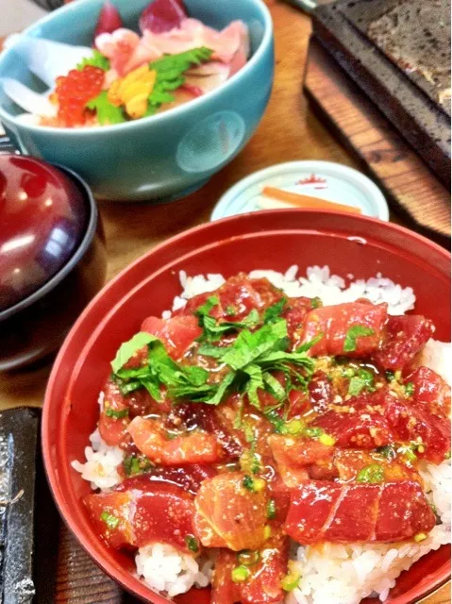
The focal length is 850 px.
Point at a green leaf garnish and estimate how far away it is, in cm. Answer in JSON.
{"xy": [235, 357], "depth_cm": 33.7}
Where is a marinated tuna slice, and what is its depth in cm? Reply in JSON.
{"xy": [359, 512], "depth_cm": 30.1}
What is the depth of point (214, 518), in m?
0.306
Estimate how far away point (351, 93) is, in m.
0.479
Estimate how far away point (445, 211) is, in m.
0.412
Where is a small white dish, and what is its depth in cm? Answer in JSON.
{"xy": [307, 185], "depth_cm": 45.5}
